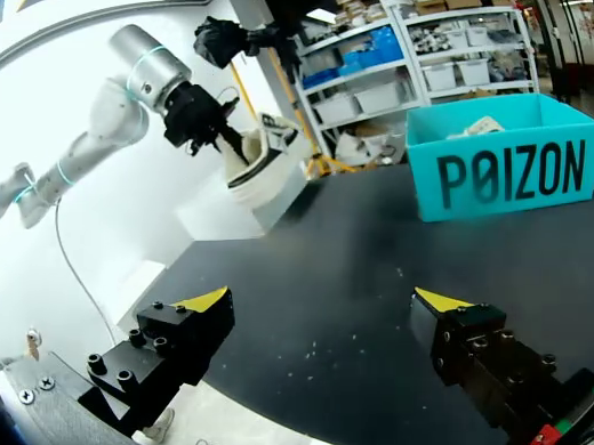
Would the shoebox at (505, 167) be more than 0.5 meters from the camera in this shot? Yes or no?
no
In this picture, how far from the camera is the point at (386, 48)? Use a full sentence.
In camera coordinates, the point at (386, 48) has a depth of 1.61 meters.
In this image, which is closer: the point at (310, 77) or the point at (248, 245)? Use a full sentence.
In the comparison between the point at (310, 77) and the point at (248, 245), the closer to the camera is the point at (248, 245).
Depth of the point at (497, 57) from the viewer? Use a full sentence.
Relative to the camera, the point at (497, 57) sits at a depth of 1.18 meters.
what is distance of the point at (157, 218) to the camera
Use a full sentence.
The picture puts the point at (157, 218) at a depth of 1.48 meters.
